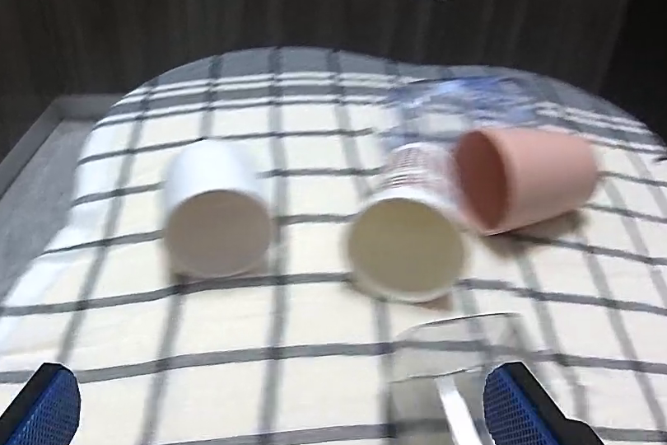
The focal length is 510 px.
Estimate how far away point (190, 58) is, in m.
1.167
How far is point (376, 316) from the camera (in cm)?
29.4
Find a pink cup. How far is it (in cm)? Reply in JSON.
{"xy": [523, 177], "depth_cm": 30.1}
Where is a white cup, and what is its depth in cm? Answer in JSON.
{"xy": [216, 211], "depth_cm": 27.8}
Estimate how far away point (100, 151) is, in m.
0.412
